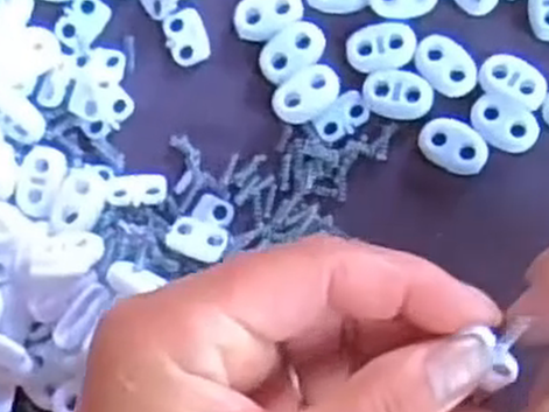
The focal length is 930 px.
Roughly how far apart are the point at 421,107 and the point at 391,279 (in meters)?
0.10

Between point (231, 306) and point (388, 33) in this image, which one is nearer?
point (231, 306)

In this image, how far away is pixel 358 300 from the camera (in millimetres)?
214

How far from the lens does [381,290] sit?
0.704 feet

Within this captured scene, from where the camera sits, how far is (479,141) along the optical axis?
0.29 meters

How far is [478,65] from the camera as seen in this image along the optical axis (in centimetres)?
29.8

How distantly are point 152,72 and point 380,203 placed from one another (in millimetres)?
89

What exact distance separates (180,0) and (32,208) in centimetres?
8.3

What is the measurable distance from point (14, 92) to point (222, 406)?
16.4 centimetres

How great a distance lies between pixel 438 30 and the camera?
0.994 feet

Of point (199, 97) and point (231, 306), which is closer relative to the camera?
point (231, 306)

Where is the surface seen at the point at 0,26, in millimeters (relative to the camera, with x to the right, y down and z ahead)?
(-88, -59, 335)

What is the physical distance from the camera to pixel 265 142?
1.028 feet

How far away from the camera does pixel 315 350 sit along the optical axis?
23.2cm

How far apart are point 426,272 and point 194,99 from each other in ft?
0.44

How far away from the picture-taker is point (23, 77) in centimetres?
33.1

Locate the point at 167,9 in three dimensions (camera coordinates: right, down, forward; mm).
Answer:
(-34, -65, 328)

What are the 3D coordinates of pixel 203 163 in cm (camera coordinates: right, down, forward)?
(-2.2, -1.3, 31.6)

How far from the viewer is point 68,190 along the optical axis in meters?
0.32

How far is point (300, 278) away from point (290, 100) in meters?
0.11
